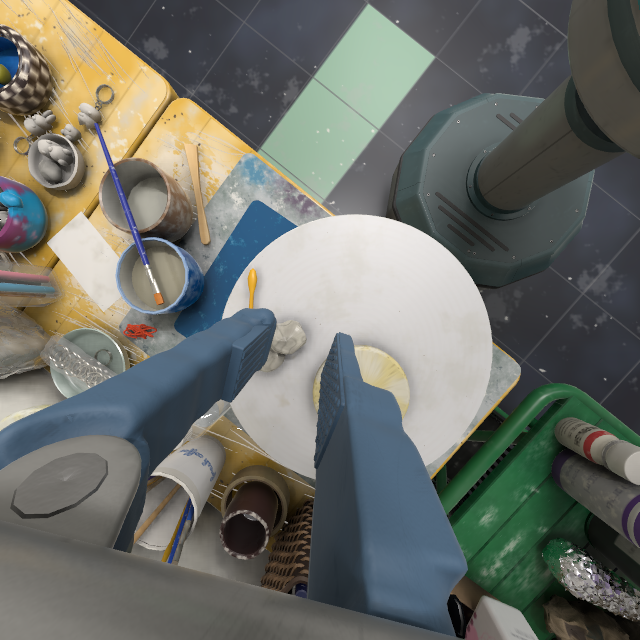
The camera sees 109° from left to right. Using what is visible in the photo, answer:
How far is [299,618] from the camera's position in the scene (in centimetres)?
2.5

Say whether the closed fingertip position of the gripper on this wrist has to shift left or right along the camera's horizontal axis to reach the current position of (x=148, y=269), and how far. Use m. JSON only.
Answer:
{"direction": "left", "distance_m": 0.189}

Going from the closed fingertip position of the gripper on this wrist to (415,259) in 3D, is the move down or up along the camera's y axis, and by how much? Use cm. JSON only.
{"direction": "up", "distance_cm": 8.1}

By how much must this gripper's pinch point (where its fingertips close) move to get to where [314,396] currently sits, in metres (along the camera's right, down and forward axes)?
(-0.010, 0.053, 0.076)

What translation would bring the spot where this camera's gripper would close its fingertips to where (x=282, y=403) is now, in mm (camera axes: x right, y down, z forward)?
(-44, 66, 94)

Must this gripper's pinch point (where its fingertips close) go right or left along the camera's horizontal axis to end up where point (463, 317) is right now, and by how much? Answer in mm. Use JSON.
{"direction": "right", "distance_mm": 138}

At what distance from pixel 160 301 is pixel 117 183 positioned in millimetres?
133

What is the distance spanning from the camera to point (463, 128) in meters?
0.586

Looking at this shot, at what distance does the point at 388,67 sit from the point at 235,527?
1271 millimetres

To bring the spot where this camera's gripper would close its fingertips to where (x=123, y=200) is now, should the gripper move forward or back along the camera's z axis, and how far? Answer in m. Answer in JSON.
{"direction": "forward", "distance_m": 0.100}

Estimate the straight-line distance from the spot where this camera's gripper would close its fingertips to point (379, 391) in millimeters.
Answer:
61

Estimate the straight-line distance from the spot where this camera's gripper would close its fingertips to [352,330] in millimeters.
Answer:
93

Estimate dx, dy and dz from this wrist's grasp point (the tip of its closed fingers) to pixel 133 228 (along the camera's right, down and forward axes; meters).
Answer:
(-0.204, -0.119, 0.100)

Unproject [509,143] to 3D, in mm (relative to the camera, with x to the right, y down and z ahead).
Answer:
(395, -368, 474)

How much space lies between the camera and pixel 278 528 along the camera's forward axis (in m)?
0.294

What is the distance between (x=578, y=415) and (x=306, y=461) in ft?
1.236

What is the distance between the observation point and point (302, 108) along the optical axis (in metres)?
0.793

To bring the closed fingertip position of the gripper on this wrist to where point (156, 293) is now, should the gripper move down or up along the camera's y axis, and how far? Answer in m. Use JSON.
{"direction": "up", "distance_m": 0.050}

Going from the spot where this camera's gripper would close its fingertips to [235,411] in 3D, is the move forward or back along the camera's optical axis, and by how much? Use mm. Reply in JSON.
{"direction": "forward", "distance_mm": 96}

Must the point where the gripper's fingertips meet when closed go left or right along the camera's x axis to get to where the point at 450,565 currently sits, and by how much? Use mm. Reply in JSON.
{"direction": "right", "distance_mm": 18}
